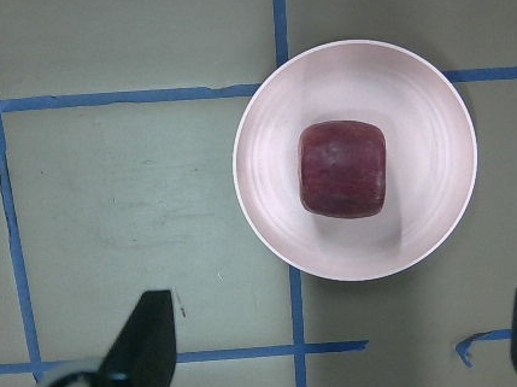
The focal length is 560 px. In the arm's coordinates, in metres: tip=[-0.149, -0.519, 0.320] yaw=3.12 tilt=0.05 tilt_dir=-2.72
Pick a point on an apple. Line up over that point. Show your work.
Apple: pixel (342, 168)
Spot straight below the gripper: (308, 157)
Offset right in the image ≈ 0.024 m
Offset up in the image ≈ -0.006 m
Image right, in the arm's axes = (cos(yaw), sin(yaw)) = (cos(3.12), sin(3.12)) = (-1.000, 0.022)
Image up, in the arm's axes = (-sin(yaw), cos(yaw)) = (-0.022, -1.000)
Move = offset right × image right + offset up × image up = 0.024 × (-1.000, 0.022) + (-0.006) × (-0.022, -1.000) = (-0.024, 0.007) m
New position = tip + move = (-0.149, -0.519) + (-0.024, 0.007) = (-0.173, -0.512) m
Length of the move = √((-0.024)² + 0.007²) = 0.025 m
Lined up already (within 0.02 m)? 0.025 ≥ 0.02, so no
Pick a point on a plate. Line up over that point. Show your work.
Plate: pixel (269, 211)
Spot straight below the gripper: (308, 157)
Offset right in the image ≈ -0.031 m
Offset up in the image ≈ -0.056 m
Image right, in the arm's axes = (cos(yaw), sin(yaw)) = (cos(3.12), sin(3.12)) = (-1.000, 0.022)
Image up, in the arm's axes = (-sin(yaw), cos(yaw)) = (-0.022, -1.000)
Move = offset right × image right + offset up × image up = -0.031 × (-1.000, 0.022) + (-0.056) × (-0.022, -1.000) = (0.032, 0.055) m
New position = tip + move = (-0.149, -0.519) + (0.032, 0.055) = (-0.117, -0.464) m
Length of the move = √(0.032² + 0.055²) = 0.064 m
Lined up already (within 0.02 m)? 0.064 ≥ 0.02, so no
